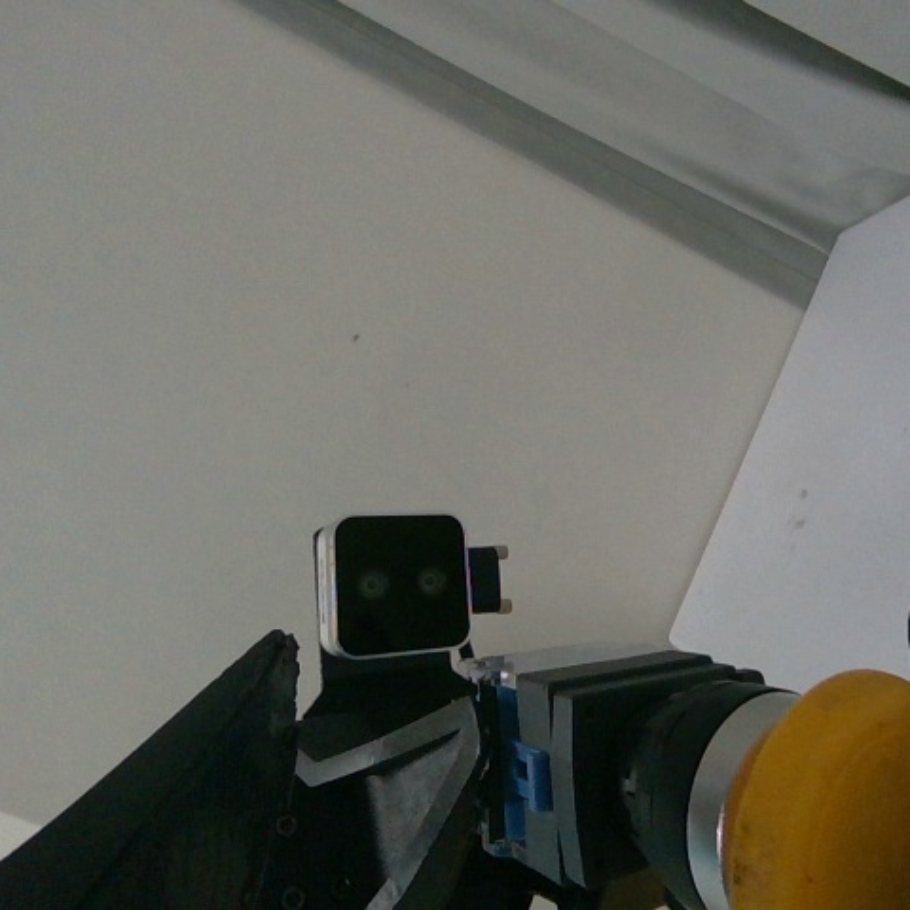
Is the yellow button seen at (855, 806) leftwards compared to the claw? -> No
